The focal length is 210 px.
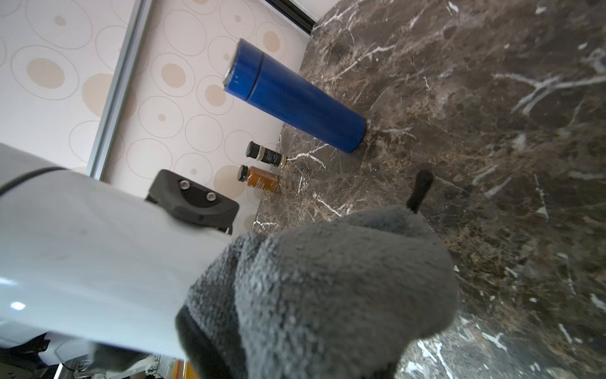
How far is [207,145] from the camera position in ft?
2.131

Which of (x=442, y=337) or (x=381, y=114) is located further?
(x=381, y=114)

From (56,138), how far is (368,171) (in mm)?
708

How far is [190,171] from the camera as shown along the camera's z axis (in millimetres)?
640

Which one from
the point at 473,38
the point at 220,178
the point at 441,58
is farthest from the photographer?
the point at 220,178

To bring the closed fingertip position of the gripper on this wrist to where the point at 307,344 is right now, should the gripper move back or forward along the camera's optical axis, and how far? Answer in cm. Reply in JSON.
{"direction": "back", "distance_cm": 3.8}

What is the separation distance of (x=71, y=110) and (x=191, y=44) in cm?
32.5

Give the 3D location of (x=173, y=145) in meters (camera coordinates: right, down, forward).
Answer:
(-0.370, -0.116, 0.608)

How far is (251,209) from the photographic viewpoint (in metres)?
0.749

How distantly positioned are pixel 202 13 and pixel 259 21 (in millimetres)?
167

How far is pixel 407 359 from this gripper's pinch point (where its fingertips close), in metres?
0.201

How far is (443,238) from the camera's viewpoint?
0.218 meters

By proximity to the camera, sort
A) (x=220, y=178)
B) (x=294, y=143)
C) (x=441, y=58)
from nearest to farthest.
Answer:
(x=441, y=58)
(x=294, y=143)
(x=220, y=178)

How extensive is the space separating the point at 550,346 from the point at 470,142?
163 mm

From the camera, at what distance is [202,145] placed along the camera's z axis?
2.112 ft

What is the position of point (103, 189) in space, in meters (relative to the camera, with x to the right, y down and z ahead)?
(-0.104, 0.001, 0.110)

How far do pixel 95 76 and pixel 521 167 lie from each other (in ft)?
2.615

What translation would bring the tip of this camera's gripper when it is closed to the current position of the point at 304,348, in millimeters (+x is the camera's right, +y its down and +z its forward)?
(0, -10, -38)

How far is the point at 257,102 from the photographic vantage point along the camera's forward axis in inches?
11.20

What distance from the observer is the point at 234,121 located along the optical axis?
2.217 ft

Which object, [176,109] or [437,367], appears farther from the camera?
[176,109]

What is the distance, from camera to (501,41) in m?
0.218

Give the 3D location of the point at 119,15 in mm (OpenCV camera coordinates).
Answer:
(-443, -391, 512)

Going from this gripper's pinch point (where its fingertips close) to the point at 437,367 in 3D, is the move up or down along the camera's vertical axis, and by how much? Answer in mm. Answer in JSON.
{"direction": "down", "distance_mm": 105}

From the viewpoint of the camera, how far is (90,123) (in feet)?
1.703

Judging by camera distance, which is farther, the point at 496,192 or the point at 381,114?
the point at 381,114

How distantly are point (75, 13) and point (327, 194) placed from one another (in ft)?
2.241
